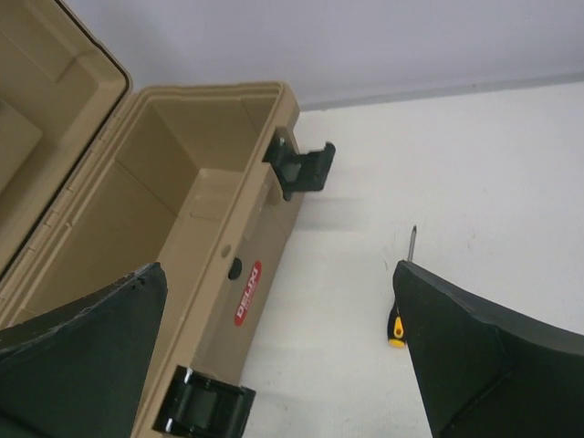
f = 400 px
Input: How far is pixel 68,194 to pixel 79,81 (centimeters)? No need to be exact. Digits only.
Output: 15
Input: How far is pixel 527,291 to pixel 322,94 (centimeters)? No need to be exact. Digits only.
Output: 43
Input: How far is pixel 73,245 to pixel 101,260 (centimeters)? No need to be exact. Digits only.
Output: 5
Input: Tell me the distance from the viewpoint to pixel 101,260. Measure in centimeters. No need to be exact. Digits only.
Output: 49
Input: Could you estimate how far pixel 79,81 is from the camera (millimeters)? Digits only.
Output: 497
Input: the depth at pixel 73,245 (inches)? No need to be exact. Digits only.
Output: 18
